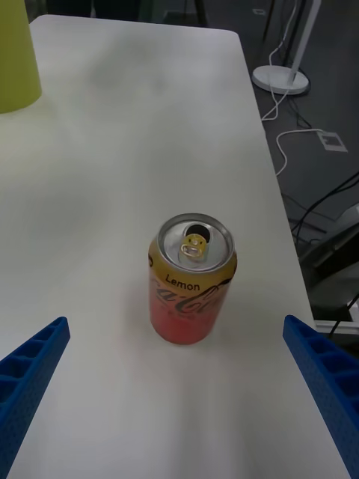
How wide should I open the fingers to get around the can at column 191, row 268, in millimeters? A rough figure will do. Number only.
Answer: 61
